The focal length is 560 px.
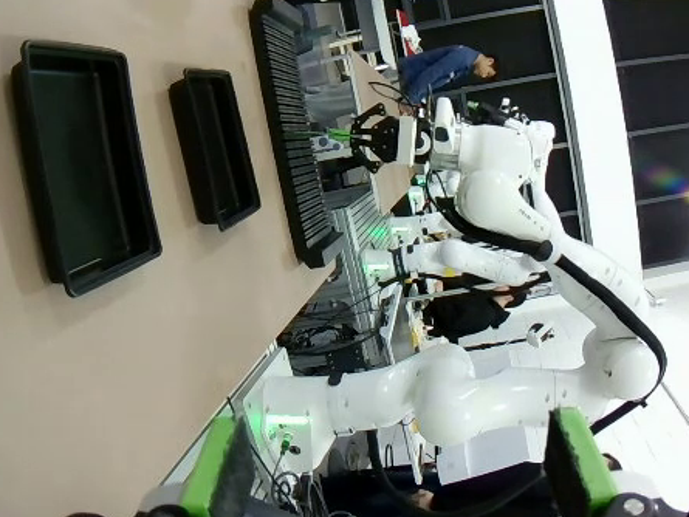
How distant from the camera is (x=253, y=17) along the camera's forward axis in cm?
88.1

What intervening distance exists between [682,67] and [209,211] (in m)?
5.077

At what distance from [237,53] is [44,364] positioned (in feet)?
1.973

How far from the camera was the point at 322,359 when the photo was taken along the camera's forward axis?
2192 millimetres

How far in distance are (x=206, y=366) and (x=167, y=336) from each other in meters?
0.079

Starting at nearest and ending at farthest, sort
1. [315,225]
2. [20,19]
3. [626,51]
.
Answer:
[20,19] < [315,225] < [626,51]

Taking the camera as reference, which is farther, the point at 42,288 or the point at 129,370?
the point at 129,370

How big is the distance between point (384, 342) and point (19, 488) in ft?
6.290

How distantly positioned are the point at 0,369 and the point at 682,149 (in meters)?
5.376

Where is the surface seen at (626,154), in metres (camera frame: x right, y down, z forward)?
(2.536, -0.949, 4.552)

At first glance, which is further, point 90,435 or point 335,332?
point 335,332

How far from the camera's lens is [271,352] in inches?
43.96

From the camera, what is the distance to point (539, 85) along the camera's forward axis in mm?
4705

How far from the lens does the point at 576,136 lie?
4.624 meters

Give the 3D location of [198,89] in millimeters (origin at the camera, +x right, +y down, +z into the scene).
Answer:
(-184, -209, 661)

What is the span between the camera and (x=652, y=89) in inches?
170.87

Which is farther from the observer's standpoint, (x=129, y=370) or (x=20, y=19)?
(x=129, y=370)

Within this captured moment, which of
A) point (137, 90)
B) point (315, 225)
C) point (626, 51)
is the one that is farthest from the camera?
point (626, 51)

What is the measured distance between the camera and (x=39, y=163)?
35.3 centimetres

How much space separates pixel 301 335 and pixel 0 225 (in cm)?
194.9

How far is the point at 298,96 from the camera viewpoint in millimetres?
1024

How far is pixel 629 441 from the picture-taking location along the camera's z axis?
3.098 metres

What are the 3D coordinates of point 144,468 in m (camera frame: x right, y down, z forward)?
(-0.180, 0.184, 0.452)
